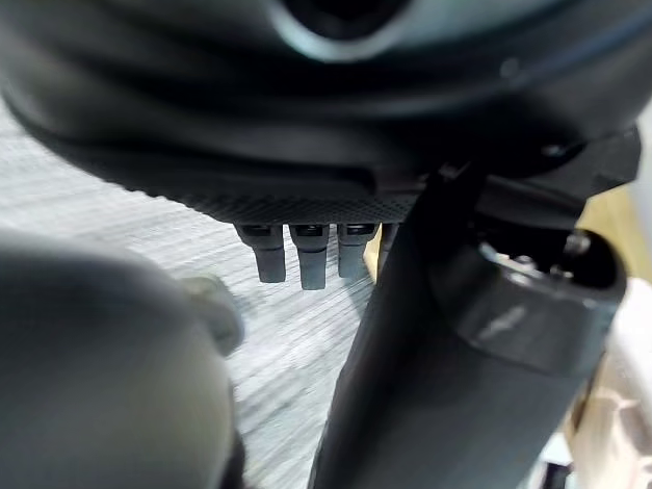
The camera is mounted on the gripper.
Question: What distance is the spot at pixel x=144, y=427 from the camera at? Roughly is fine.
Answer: It's about 7 centimetres away.

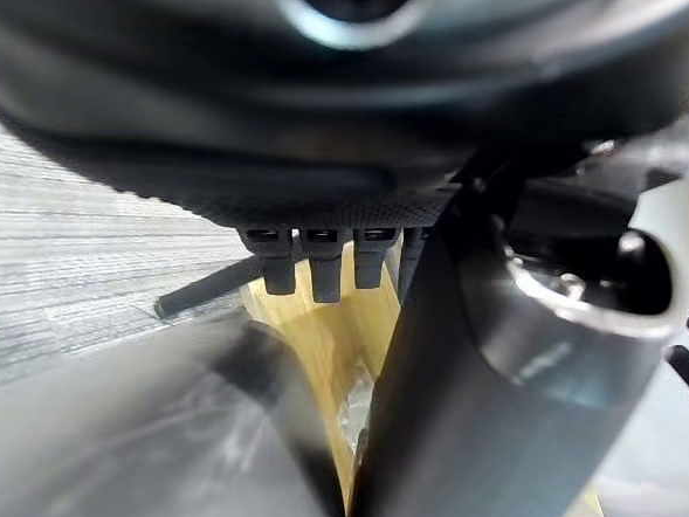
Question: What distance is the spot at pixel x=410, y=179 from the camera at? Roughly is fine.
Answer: It's about 6 centimetres away.

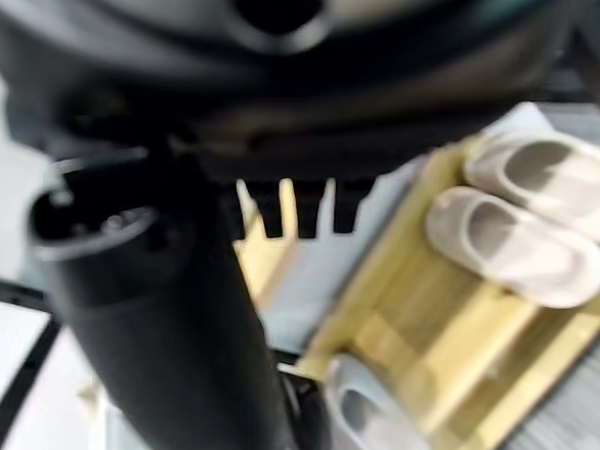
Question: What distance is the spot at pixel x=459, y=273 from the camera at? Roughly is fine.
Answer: It's about 49 centimetres away.

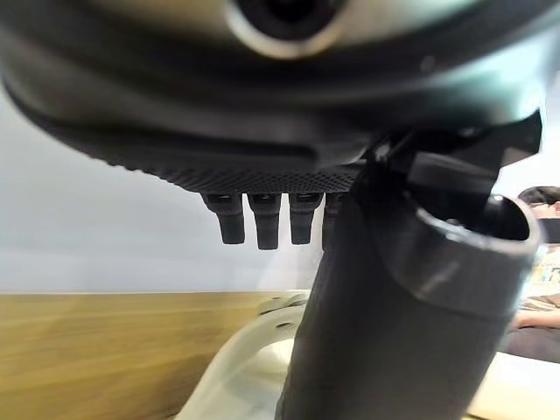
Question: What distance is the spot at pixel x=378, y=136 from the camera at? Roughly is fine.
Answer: It's about 6 centimetres away.

